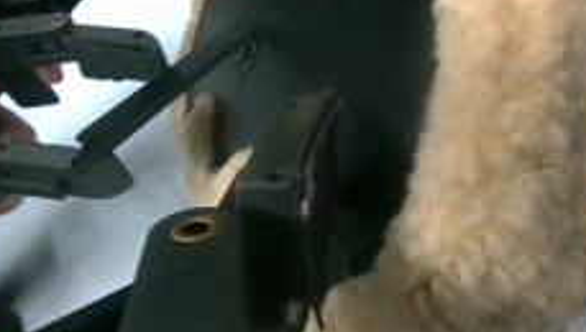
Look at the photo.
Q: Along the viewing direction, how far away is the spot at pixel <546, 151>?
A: Somewhere near 7.0 cm.
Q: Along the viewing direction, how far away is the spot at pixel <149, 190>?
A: Somewhere near 33.1 cm.
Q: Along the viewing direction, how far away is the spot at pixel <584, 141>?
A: Somewhere near 7.0 cm.
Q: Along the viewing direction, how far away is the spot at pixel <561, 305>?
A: Somewhere near 7.7 cm.
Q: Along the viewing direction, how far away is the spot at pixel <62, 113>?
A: Somewhere near 42.6 cm.
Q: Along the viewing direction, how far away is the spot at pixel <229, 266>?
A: Somewhere near 6.8 cm.
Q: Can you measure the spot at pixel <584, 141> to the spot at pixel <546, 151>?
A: 0.6 cm
